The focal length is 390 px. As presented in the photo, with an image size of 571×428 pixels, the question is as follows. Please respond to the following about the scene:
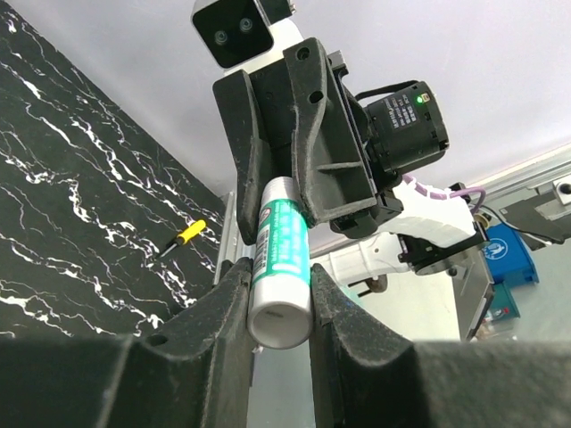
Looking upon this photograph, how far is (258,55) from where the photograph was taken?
0.251 metres

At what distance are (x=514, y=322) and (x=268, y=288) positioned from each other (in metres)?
2.905

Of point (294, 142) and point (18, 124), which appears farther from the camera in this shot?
point (18, 124)

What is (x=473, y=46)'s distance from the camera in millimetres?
645

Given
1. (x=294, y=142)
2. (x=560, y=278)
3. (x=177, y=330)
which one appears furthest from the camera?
(x=560, y=278)

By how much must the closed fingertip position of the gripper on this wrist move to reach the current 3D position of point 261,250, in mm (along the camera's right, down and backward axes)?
(-6, -7, 18)

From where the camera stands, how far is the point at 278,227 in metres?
0.140

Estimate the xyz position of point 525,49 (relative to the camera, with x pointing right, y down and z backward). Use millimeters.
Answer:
(408, -279, -649)

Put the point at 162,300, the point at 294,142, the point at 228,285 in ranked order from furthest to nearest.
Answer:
the point at 162,300 > the point at 294,142 > the point at 228,285

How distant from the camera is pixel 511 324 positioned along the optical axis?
2499 millimetres

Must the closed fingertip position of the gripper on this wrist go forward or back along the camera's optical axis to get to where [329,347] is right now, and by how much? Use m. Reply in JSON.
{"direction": "back", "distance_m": 0.071}

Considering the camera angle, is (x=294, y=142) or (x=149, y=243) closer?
(x=294, y=142)

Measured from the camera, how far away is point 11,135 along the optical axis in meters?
0.490

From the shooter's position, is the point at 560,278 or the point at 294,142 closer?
the point at 294,142

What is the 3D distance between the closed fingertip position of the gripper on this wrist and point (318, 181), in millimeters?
47

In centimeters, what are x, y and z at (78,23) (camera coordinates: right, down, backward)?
(-33.9, -31.1, -62.6)

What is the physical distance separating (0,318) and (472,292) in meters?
0.925

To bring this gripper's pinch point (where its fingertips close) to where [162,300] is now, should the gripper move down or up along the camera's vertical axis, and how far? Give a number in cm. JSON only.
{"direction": "down", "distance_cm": 11.5}

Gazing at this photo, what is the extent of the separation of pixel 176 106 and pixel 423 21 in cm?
45.6

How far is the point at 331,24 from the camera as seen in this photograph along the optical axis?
24.55 inches

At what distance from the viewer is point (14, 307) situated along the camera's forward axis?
41.1 cm

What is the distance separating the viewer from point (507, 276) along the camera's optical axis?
99.37 inches

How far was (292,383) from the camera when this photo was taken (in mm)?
797

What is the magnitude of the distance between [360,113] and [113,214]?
0.436 metres

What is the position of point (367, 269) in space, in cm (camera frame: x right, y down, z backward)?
(12.3, 8.4, -58.0)

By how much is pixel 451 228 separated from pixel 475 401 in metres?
0.475

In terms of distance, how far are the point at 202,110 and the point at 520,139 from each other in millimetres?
641
